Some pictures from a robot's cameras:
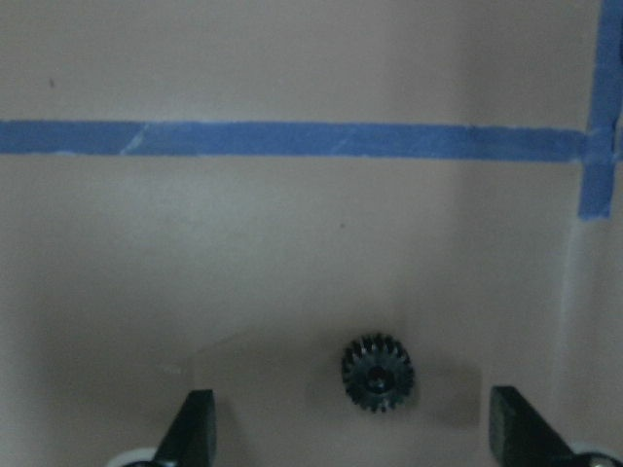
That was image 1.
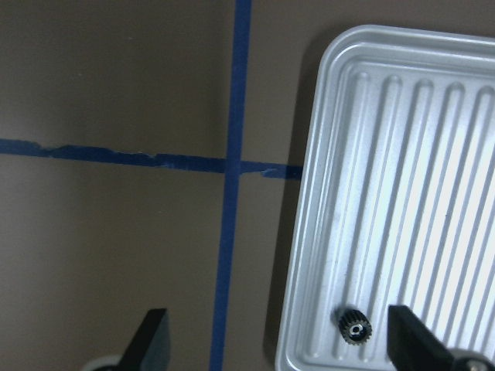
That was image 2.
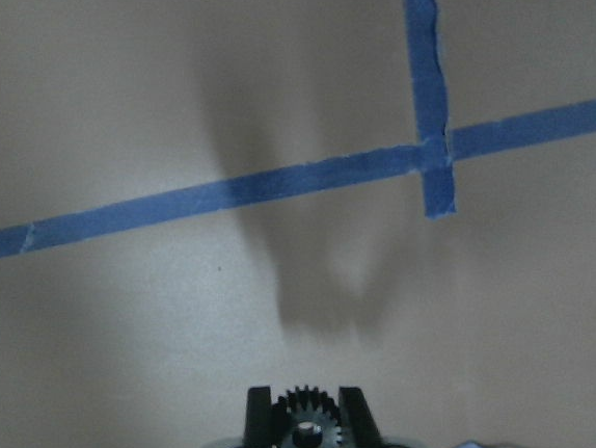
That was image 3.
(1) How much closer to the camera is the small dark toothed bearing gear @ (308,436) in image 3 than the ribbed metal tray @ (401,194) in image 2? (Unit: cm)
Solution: 9.3 cm
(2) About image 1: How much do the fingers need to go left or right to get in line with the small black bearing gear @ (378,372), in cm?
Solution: right: 0.8 cm
